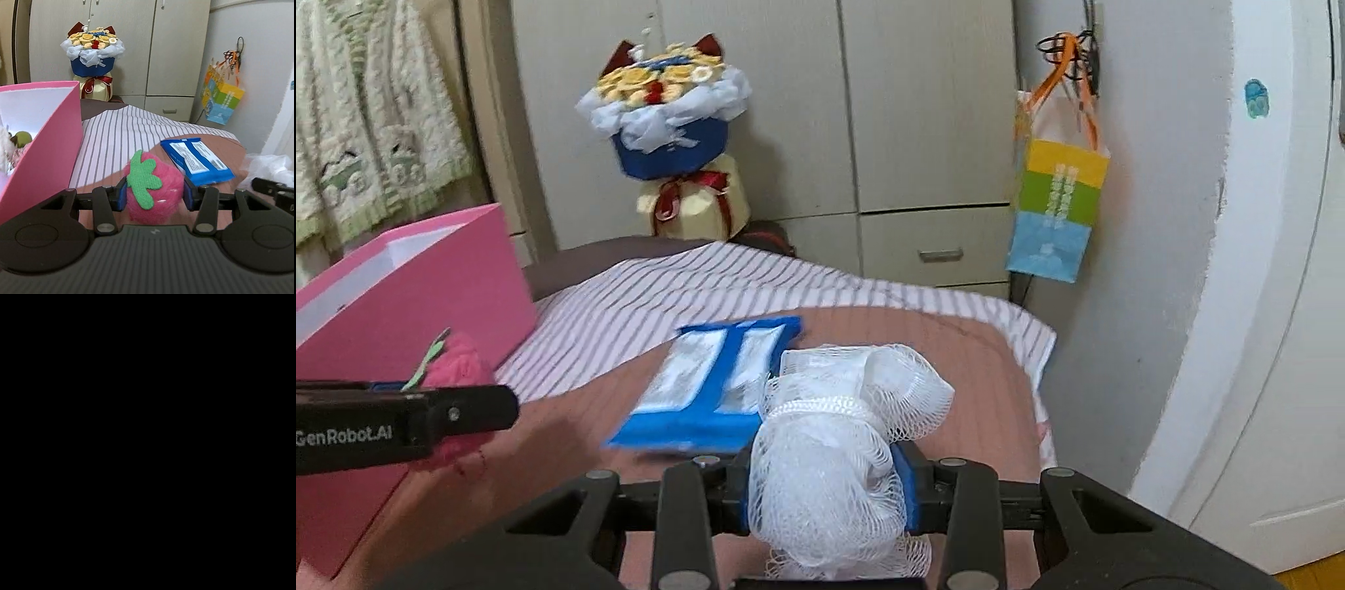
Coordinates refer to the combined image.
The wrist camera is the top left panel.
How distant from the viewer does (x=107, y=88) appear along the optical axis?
2.402 ft

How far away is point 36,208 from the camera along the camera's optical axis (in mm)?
68

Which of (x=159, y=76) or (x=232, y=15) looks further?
(x=159, y=76)

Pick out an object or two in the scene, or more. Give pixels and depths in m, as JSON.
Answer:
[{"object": "open pink box", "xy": [45, 144], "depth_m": 0.138}, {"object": "colourful paper bag", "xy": [222, 101], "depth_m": 0.656}, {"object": "wardrobe", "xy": [175, 56], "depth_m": 0.901}, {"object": "flower bouquet", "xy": [92, 59], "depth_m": 0.563}, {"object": "blue wipes pack", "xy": [195, 160], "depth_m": 0.253}, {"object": "pink plush strawberry", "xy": [165, 199], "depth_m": 0.125}]

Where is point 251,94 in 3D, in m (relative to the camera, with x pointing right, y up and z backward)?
(0.443, 0.220, -0.594)

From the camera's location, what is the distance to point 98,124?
1.156ft

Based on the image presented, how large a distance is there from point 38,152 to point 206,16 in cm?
112.7

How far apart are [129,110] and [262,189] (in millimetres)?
399

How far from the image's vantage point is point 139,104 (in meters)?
1.041

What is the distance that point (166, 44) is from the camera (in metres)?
0.842

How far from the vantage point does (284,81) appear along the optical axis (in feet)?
1.348

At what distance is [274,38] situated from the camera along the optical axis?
40.2 cm

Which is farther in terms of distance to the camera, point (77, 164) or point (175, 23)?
point (175, 23)

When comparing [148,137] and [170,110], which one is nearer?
[148,137]

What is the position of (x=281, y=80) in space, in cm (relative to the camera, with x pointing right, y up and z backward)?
(47.9, 23.3, -42.6)

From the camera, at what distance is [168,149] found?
29.8cm

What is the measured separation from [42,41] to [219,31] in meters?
1.016
